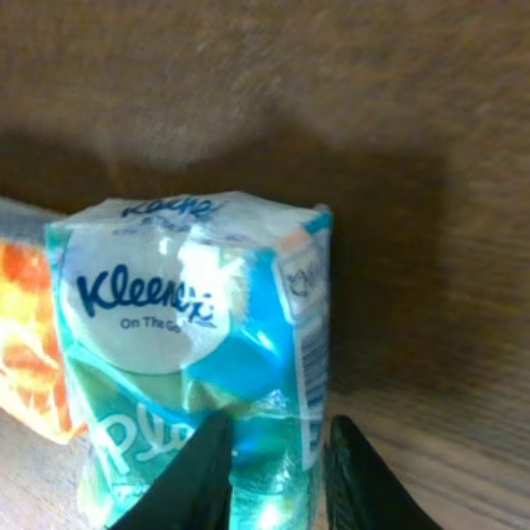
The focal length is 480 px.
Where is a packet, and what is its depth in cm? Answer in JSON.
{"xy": [190, 292], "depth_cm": 8.0}
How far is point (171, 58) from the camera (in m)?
0.111
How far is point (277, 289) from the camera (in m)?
0.077
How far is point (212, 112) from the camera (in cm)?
10.9
